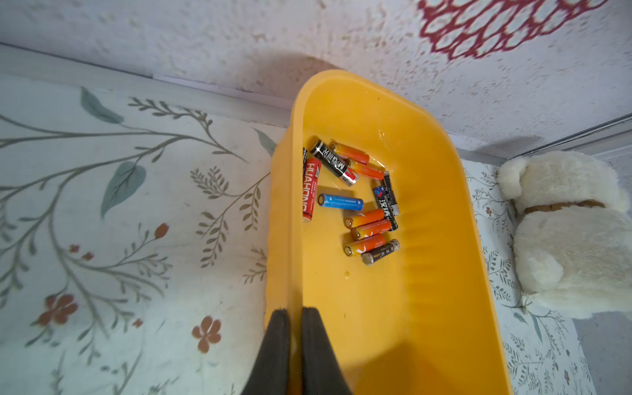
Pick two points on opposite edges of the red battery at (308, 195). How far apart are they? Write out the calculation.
Actual size ≈ 4.7 cm
Edge pixels: (305, 221), (313, 158)
Size in pixels = √((313 − 305)² + (221 − 158)²) = 64 px
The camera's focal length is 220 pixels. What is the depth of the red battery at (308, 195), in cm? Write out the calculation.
Depth = focal length × actual size ÷ size in pixels = 220 × 4.7 ÷ 64 = 16.2 cm
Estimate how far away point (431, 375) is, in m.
0.18
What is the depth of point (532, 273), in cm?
28.2
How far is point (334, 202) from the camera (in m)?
0.18
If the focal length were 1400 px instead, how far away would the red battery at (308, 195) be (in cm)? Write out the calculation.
Depth = focal length × actual size ÷ size in pixels = 1400 × 4.7 ÷ 64 = 102.8 cm
